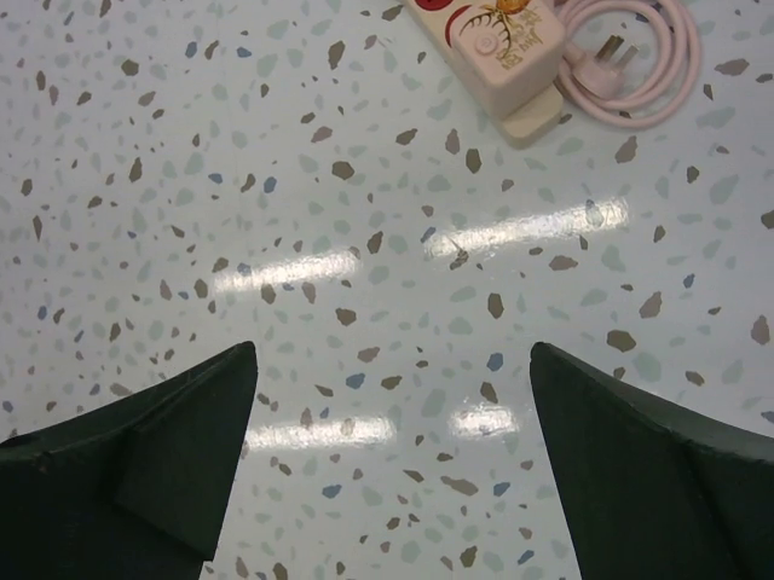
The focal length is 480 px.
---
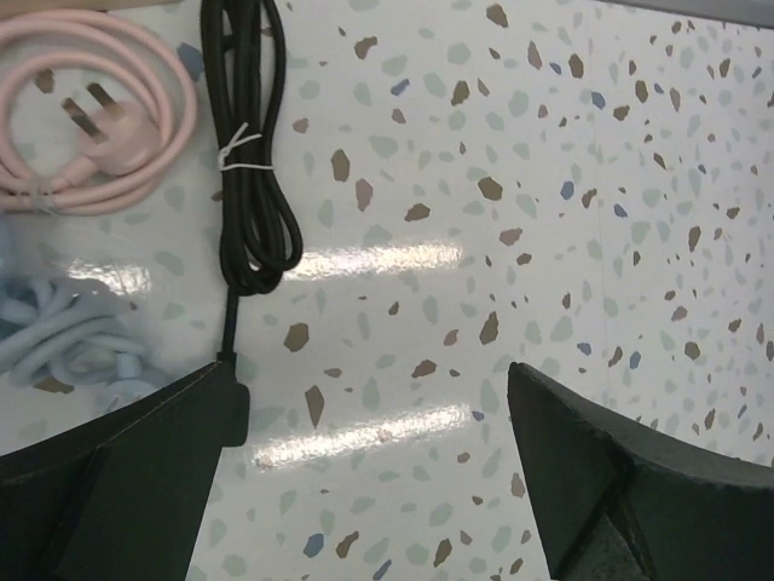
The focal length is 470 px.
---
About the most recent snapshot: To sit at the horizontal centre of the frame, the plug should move right.
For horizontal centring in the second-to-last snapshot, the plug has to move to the left.
